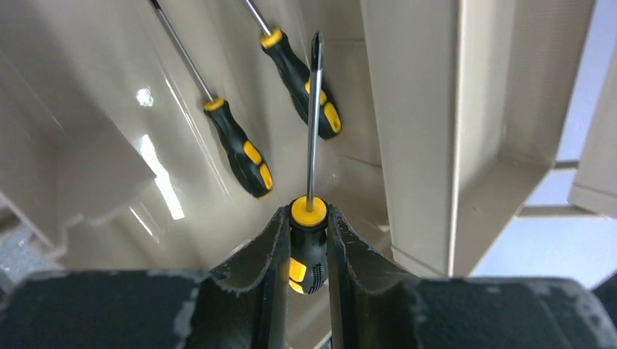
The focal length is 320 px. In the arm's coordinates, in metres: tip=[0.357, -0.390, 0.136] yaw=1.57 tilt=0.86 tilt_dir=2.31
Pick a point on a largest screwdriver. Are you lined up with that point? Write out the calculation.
Largest screwdriver: pixel (247, 163)
Where the gripper would land, going straight down: (206, 159)
Gap right in the image ≈ 0.023 m
Gap up in the image ≈ -0.003 m
Image right, in the arm's axes = (cos(yaw), sin(yaw)) = (cos(1.57), sin(1.57)) = (0.001, 1.000)
Image up, in the arm's axes = (-sin(yaw), cos(yaw)) = (-1.000, 0.001)
Move = gap right × image right + gap up × image up = 0.023 × (0.001, 1.000) + (-0.003) × (-1.000, 0.001) = (0.003, 0.023) m
New position = tip + move = (0.357, -0.390) + (0.003, 0.023) = (0.360, -0.367) m
Length of the move = √(0.003² + 0.023²) = 0.023 m
Lined up (within 0.02 m)? 0.023 ≥ 0.02, so no
